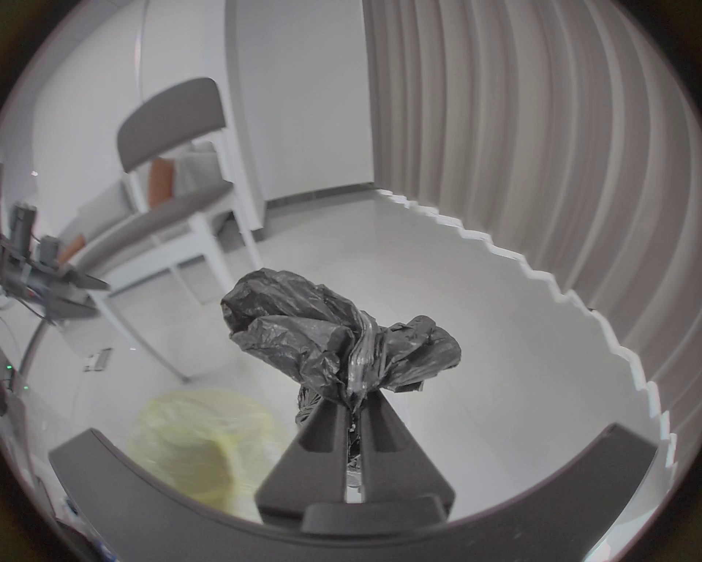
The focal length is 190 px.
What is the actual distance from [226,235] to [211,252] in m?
1.32

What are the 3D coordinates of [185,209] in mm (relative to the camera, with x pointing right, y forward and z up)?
(-275, 236, 118)

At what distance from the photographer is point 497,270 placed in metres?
0.75

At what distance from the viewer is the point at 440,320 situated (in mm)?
582

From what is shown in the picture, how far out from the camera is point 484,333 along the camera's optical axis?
518 mm

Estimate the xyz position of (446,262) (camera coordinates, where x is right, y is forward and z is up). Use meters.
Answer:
(0.446, 0.832, 0.089)

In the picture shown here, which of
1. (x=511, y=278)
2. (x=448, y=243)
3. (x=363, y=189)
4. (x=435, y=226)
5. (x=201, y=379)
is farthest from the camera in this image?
(x=363, y=189)

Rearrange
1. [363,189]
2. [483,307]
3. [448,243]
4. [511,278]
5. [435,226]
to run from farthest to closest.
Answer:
[363,189] > [435,226] > [448,243] > [511,278] > [483,307]

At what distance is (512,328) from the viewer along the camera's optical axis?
51.0 cm

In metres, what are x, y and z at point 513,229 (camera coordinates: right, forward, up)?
(0.823, 0.758, 0.259)

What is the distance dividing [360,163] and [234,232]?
1.37 m

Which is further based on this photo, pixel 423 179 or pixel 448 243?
pixel 423 179

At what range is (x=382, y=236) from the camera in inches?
42.19

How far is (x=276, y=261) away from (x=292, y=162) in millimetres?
1150

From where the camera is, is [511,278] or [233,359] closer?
[233,359]

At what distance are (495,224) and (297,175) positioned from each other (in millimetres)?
1660

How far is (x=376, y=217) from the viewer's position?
1.31 meters

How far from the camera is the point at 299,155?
1509 mm

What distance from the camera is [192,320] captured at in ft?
2.15

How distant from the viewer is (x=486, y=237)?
0.95 metres

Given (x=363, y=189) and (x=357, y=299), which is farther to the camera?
(x=363, y=189)

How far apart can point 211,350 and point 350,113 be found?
2064mm

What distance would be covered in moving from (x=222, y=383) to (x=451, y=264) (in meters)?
0.99
